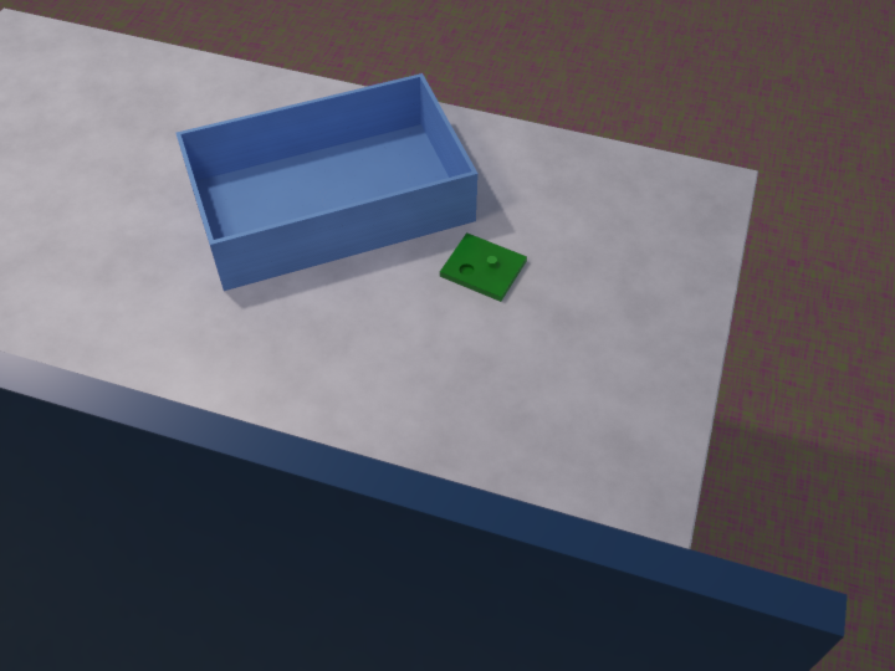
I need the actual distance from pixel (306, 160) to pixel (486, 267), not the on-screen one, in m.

0.296

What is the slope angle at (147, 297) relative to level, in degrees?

0

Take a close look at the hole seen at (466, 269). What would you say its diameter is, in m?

0.018

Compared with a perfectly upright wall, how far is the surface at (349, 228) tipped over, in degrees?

0

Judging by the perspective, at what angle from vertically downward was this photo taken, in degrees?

36

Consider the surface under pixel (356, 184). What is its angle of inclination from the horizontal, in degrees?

0

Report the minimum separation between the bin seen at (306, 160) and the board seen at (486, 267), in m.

0.021

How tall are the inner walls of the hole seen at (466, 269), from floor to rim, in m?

0.006

